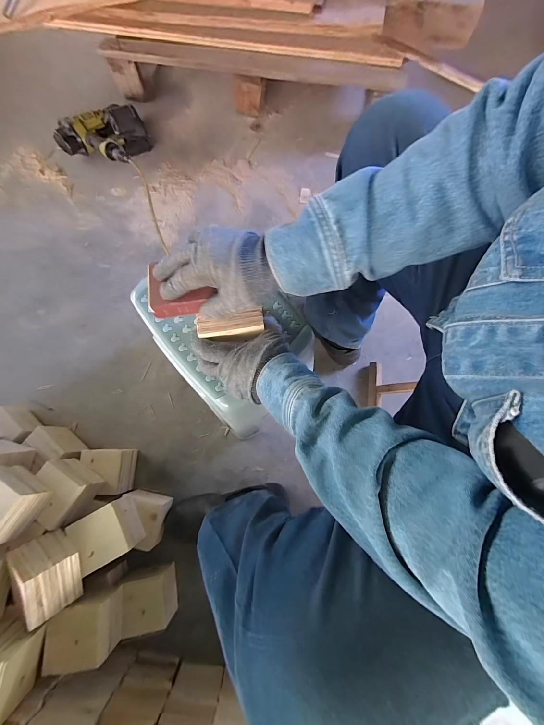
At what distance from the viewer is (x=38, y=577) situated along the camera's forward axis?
0.475m

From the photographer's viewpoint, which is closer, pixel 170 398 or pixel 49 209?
pixel 170 398

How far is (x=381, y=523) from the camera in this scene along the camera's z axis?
226 millimetres

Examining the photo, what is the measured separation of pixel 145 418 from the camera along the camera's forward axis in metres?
0.743

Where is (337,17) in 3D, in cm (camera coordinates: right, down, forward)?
(16.8, -88.4, 72.9)

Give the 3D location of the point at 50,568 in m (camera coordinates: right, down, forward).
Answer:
(-0.379, 0.353, 0.487)

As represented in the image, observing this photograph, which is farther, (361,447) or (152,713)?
(152,713)

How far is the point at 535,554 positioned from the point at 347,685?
0.476ft

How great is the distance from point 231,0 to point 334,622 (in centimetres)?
121.1

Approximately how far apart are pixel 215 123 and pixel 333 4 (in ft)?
1.537

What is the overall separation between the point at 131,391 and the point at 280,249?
639 millimetres

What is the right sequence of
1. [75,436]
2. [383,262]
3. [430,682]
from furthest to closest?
[75,436] > [383,262] > [430,682]

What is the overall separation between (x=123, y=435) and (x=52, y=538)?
0.810 feet

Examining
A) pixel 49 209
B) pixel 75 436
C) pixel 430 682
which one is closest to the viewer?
pixel 430 682

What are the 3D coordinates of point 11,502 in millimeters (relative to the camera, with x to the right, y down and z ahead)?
(-448, 242, 490)

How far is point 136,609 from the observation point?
0.573 metres

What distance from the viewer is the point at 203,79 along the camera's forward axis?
1056 millimetres

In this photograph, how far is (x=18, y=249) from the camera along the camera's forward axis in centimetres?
89.6

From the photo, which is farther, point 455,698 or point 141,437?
point 141,437

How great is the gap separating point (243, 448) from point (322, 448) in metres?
0.465

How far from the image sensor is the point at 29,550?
20.31 inches

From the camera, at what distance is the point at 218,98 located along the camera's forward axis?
1.038 metres

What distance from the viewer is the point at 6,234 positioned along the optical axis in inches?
35.83
